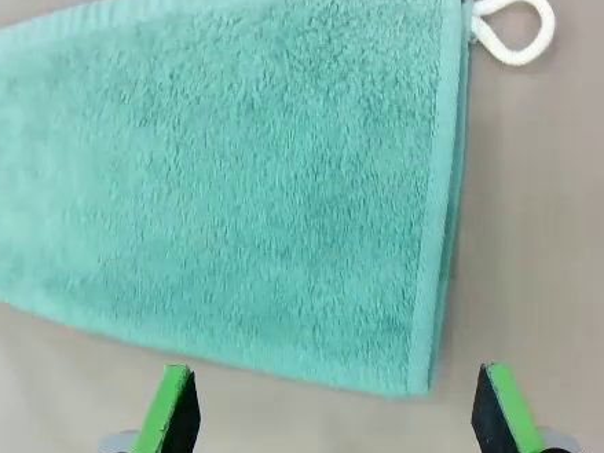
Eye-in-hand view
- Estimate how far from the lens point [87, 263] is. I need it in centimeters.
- Point [87, 263] sits about 26.0 centimeters away.
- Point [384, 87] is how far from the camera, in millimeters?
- Its depth is about 181 millimeters.
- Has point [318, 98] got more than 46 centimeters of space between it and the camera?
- no
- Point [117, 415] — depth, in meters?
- About 0.283 meters from the camera.
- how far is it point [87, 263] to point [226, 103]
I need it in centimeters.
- 12.5 centimeters
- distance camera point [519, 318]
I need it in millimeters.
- Depth: 182 millimeters.
